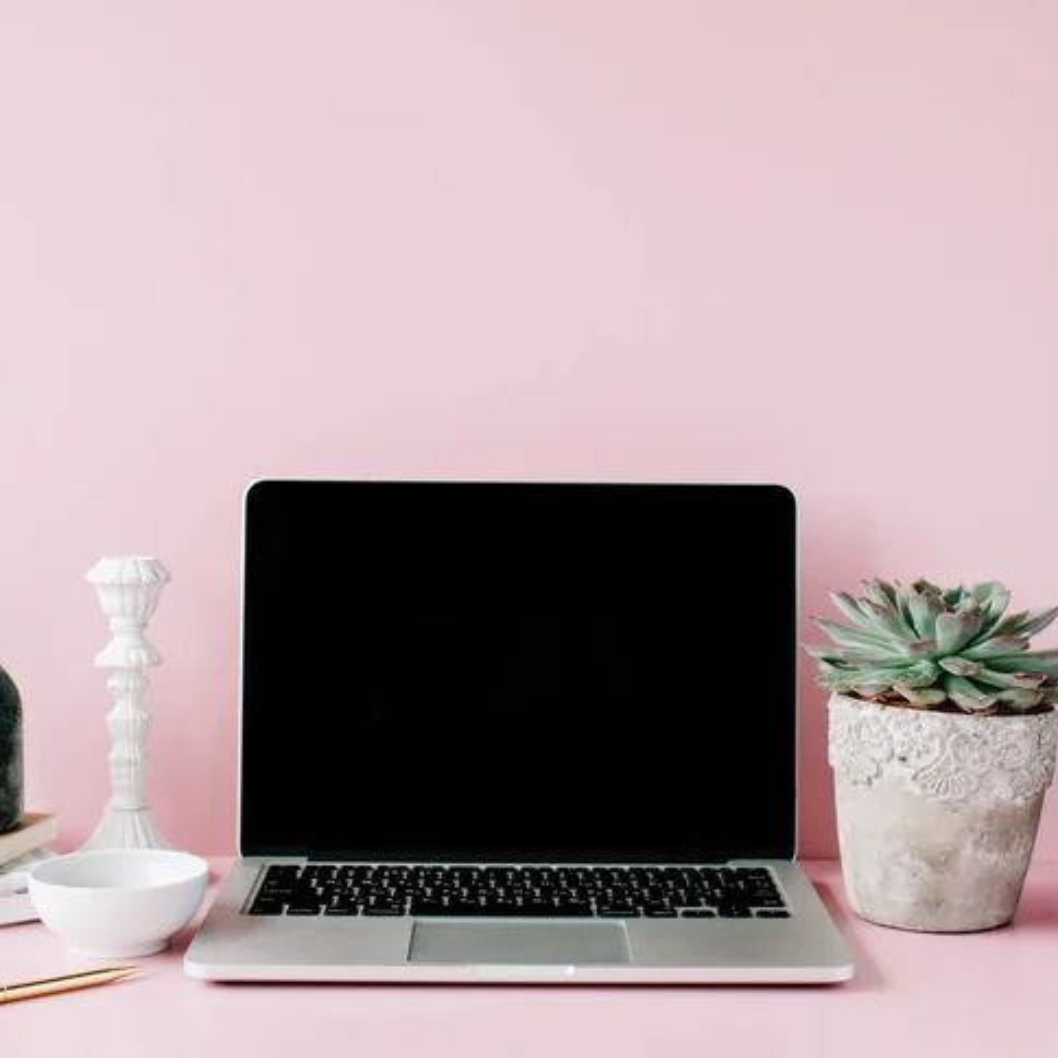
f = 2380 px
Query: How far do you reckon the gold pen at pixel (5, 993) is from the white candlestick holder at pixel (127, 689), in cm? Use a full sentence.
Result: From the gold pen at pixel (5, 993) to the white candlestick holder at pixel (127, 689) it is 24 centimeters.
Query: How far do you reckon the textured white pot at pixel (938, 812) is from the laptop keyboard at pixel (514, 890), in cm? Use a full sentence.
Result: From the textured white pot at pixel (938, 812) to the laptop keyboard at pixel (514, 890) it is 23 centimeters.
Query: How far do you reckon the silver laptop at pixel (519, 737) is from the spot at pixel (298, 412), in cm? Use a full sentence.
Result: From the silver laptop at pixel (519, 737) to the spot at pixel (298, 412) it is 24 centimeters.
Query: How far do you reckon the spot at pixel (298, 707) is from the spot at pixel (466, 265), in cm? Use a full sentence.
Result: From the spot at pixel (298, 707) to the spot at pixel (466, 265) it is 28 centimeters.
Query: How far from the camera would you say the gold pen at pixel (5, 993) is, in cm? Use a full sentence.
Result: In this image, the depth of the gold pen at pixel (5, 993) is roughly 115 centimeters.
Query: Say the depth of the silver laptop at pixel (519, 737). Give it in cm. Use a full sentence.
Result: The distance between the lens and the silver laptop at pixel (519, 737) is 133 centimeters.
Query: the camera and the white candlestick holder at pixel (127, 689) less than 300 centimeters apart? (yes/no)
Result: yes
